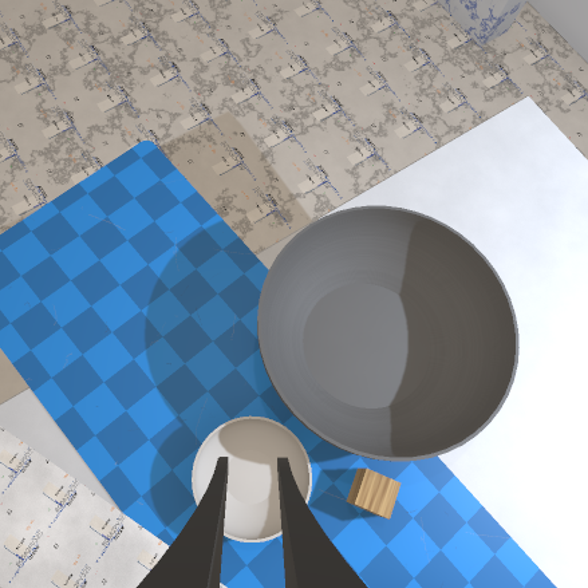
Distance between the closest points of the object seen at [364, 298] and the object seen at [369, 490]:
0.017 m
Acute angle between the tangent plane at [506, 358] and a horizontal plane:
83°
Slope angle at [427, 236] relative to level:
75°
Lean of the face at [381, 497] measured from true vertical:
90°
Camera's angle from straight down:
21°
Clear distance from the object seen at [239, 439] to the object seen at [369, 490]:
0.039 m
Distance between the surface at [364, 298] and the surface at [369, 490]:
0.191 m
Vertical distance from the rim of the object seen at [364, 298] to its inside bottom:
0.074 m
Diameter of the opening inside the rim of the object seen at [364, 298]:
0.225 m
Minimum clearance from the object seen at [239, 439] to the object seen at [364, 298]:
0.018 m
